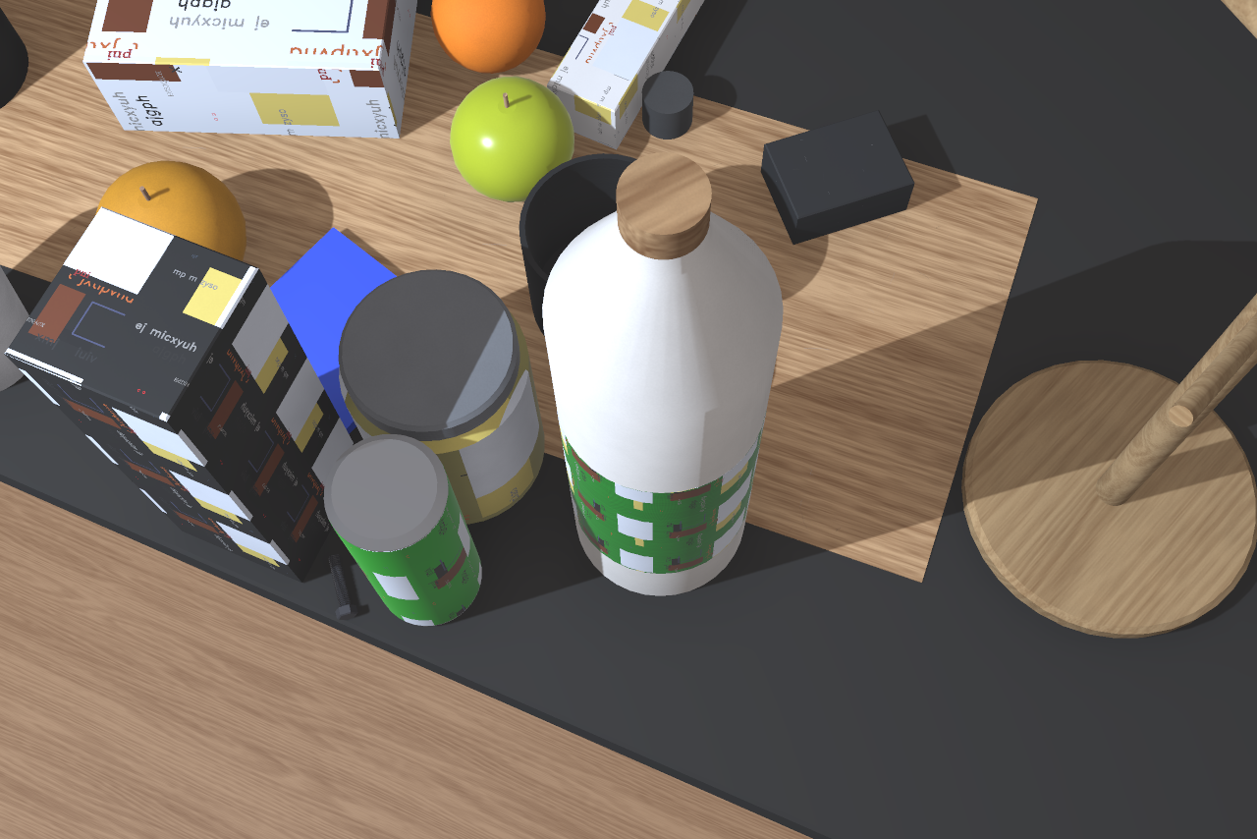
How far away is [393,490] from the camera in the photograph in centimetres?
58.9

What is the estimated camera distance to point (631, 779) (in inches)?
57.33

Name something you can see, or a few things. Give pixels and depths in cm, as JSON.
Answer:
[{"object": "box", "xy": [836, 177], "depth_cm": 76.6}, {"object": "bottle", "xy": [662, 377], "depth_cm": 48.1}]

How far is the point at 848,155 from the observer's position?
0.77 meters

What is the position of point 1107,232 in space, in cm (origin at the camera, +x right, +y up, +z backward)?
(26.9, 10.5, -78.4)

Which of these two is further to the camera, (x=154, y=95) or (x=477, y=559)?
(x=154, y=95)

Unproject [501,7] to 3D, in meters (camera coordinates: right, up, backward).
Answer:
(-0.071, 0.231, -0.781)

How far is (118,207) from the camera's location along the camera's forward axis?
71.9 cm

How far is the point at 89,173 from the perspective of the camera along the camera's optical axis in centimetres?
81.0

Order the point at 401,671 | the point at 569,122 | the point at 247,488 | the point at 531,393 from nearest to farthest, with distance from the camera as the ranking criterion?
the point at 247,488 < the point at 531,393 < the point at 569,122 < the point at 401,671

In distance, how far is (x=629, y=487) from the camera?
56.4cm

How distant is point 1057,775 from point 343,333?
39.7cm

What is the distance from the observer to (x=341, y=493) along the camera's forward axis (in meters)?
0.59

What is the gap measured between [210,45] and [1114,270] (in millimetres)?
513

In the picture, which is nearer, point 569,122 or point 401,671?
point 569,122

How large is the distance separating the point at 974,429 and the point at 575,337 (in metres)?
0.32

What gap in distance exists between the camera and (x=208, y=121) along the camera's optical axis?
80.8cm

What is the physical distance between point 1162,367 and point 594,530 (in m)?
0.33
